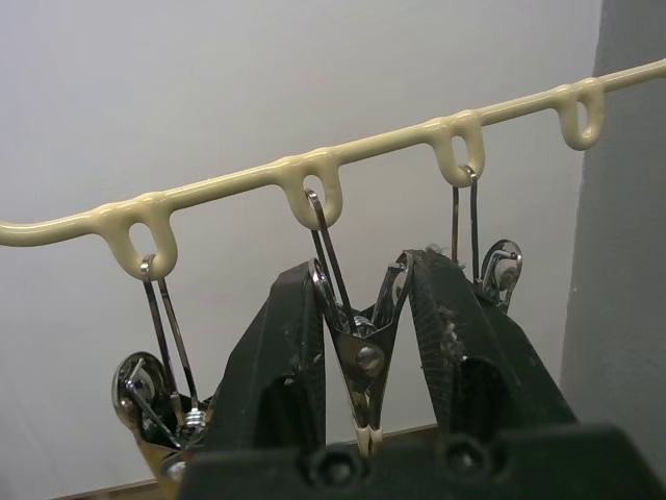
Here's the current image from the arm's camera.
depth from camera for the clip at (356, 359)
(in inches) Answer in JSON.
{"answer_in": 3.8}
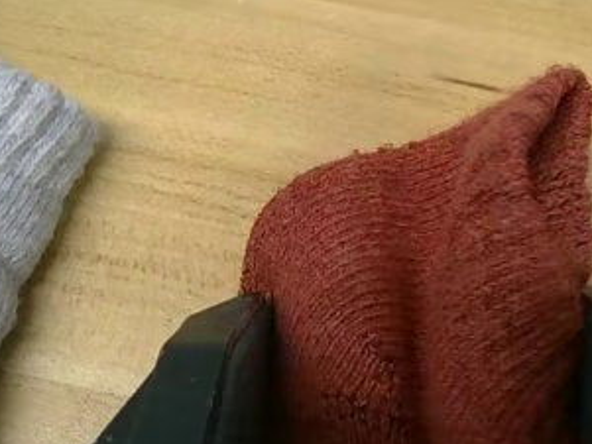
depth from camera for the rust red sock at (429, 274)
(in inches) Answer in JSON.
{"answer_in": 3.5}
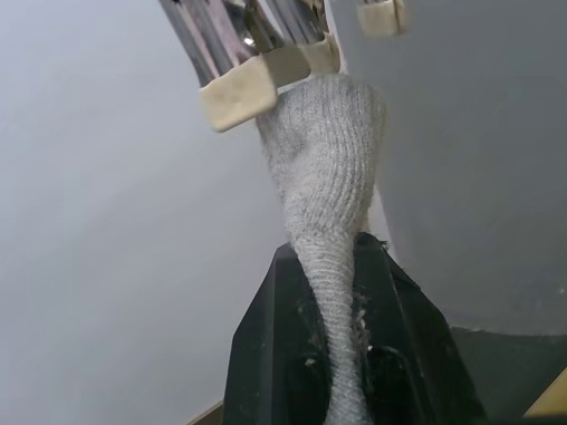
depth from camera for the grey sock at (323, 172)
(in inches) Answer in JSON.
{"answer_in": 3.5}
